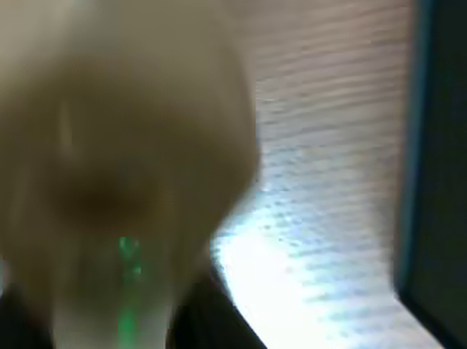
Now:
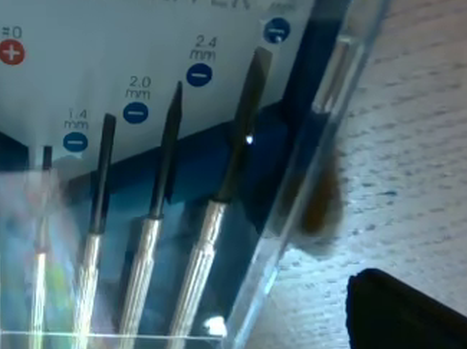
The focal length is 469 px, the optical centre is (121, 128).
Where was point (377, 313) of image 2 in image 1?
on the gripper
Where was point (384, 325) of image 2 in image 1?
on the gripper
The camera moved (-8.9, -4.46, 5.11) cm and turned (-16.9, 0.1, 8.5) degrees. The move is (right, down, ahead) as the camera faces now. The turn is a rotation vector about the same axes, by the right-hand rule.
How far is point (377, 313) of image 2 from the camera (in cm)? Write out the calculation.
In image 1: it moves with the camera, so can't triangulate
Estimated depth ≈ 8.4 cm
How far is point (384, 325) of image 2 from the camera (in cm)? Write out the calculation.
In image 1: it moves with the camera, so can't triangulate
Estimated depth ≈ 8.2 cm
